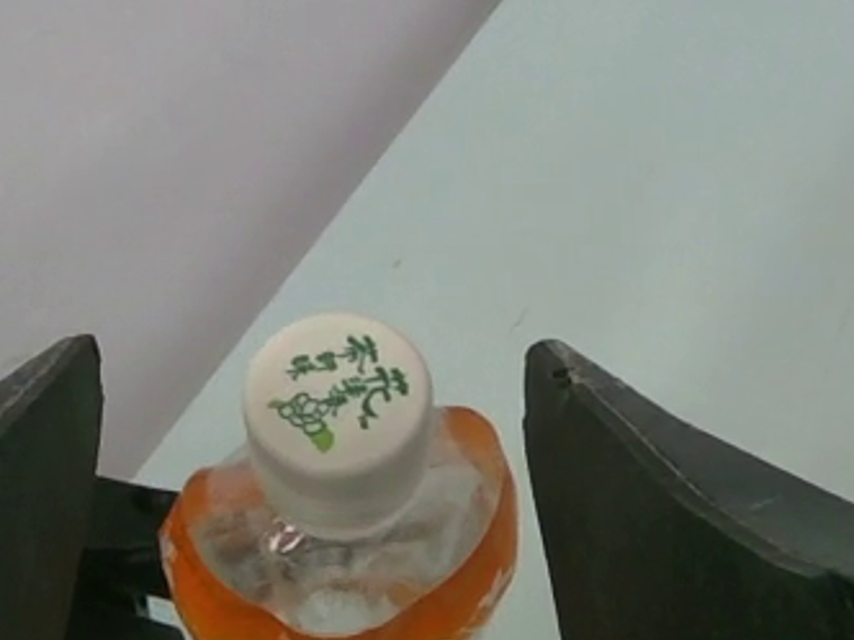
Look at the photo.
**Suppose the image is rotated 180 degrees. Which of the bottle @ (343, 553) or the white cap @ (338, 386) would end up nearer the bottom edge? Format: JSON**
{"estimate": "the white cap"}

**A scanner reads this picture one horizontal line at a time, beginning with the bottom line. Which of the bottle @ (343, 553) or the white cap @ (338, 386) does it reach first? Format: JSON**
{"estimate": "the bottle"}

